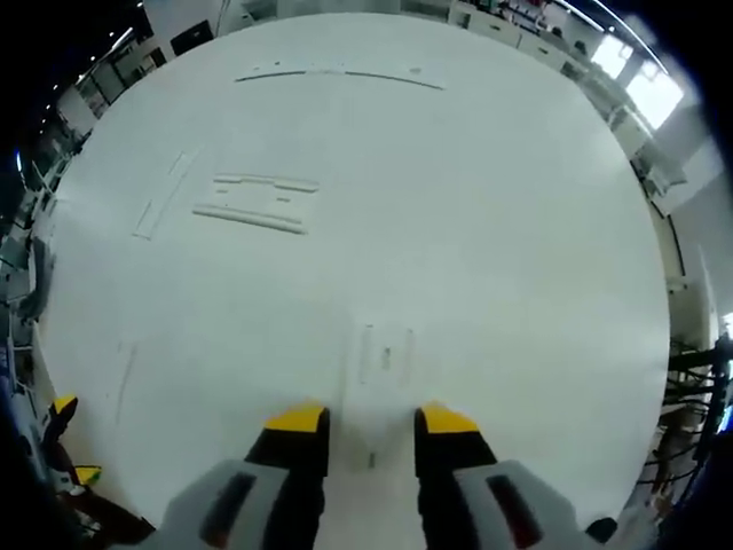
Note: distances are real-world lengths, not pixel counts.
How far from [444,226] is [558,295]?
0.346ft

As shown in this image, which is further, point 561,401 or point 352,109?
point 352,109

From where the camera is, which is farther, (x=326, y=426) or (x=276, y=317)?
(x=276, y=317)

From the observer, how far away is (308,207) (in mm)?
154

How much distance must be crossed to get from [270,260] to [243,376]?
75mm

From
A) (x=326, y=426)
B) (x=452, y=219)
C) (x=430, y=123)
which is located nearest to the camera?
(x=326, y=426)

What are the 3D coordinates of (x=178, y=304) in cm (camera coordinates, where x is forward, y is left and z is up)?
(13.6, 14.0, -0.9)

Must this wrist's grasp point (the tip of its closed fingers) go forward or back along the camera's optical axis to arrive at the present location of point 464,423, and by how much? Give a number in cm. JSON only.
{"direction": "back", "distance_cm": 4.3}

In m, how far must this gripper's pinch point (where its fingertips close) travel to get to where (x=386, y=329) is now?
0.035

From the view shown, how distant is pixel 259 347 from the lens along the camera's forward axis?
132 mm

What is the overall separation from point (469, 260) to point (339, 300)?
87 mm

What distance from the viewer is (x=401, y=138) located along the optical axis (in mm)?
174

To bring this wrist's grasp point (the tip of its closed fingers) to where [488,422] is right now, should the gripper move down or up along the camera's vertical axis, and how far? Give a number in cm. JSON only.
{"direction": "down", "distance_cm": 2.7}

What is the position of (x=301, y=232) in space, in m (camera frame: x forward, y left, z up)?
(0.150, 0.044, 0.039)

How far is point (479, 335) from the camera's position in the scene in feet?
0.447

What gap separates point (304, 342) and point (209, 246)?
0.335ft

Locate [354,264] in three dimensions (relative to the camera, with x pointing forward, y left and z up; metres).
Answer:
(0.145, 0.009, 0.017)

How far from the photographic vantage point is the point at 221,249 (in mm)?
146

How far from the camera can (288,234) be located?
0.490ft

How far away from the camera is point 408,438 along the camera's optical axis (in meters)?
0.121

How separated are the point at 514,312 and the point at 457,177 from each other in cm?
11.0

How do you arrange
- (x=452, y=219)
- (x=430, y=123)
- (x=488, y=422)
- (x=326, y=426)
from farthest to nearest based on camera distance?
(x=430, y=123) → (x=452, y=219) → (x=488, y=422) → (x=326, y=426)

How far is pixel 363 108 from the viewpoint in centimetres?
18.5

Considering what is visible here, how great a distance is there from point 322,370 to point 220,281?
9.1 centimetres

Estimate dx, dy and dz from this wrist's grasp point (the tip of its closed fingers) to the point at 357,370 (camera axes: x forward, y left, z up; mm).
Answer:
(3, 18, 11)

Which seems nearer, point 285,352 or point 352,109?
point 285,352

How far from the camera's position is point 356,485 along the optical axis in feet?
0.368
